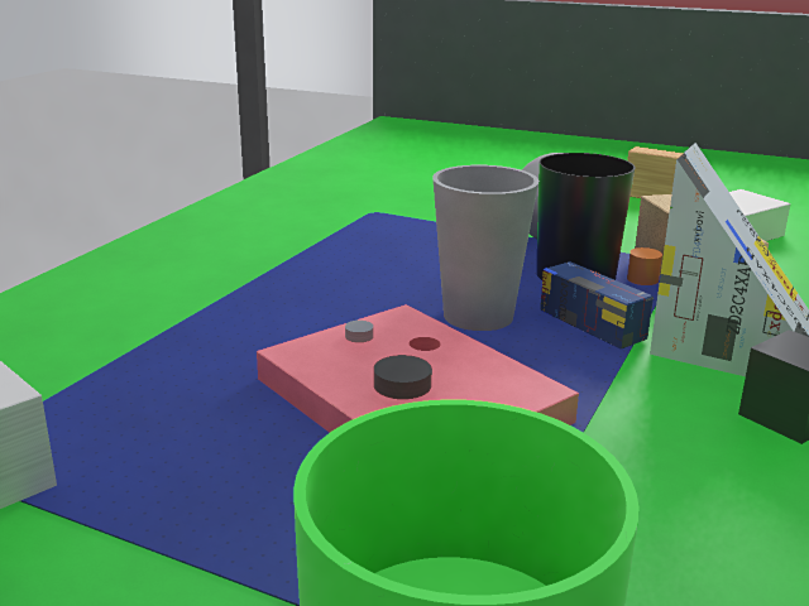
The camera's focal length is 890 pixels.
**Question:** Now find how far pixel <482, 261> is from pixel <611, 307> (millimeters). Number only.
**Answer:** 86

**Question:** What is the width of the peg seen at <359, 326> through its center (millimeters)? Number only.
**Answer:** 17

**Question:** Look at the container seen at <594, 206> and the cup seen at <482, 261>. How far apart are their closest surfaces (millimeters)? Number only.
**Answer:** 45

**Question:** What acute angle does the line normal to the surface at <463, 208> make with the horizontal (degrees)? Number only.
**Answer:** 6

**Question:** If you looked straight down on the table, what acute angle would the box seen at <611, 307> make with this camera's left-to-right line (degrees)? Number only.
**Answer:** 54

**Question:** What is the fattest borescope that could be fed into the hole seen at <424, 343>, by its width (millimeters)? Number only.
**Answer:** 19

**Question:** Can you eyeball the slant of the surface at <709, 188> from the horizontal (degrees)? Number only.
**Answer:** 49

